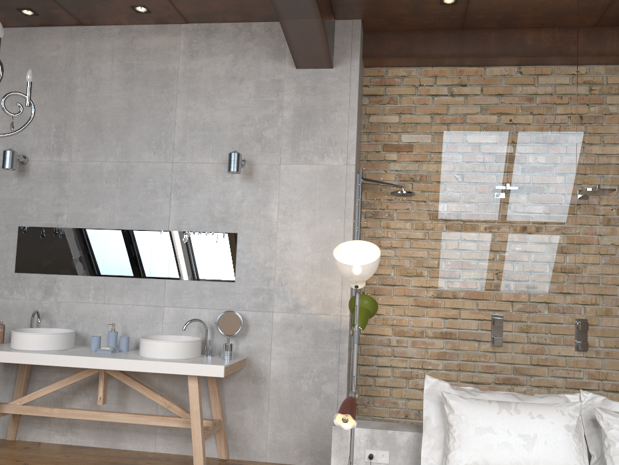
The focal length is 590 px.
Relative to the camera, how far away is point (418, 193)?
3.73 metres

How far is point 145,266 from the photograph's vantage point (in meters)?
4.64

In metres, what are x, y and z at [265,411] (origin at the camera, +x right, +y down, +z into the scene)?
(-0.33, 1.33, 4.39)

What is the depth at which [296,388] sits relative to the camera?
4.37m

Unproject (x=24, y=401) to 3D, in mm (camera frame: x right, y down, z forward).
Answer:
(-2118, 1258, 4410)

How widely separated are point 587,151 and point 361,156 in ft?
4.53

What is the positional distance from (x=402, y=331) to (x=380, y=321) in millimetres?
153

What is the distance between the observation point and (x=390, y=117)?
12.5 feet

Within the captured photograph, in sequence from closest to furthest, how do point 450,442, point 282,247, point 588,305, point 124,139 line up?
point 450,442, point 588,305, point 282,247, point 124,139

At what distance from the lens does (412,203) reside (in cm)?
373

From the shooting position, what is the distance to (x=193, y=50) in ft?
15.6

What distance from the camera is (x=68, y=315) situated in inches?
185

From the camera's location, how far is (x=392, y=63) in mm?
3834

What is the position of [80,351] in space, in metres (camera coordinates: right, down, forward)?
(-1.65, 0.86, 4.29)

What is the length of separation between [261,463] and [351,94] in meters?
2.70

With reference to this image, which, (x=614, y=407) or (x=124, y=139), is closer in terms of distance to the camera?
(x=614, y=407)

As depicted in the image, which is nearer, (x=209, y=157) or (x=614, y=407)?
(x=614, y=407)

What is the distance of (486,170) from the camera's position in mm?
3673

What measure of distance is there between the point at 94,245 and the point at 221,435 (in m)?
1.79

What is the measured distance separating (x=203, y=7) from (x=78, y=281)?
92.1 inches

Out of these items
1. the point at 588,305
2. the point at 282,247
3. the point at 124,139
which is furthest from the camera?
the point at 124,139

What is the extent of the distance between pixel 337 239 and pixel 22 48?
10.2 ft
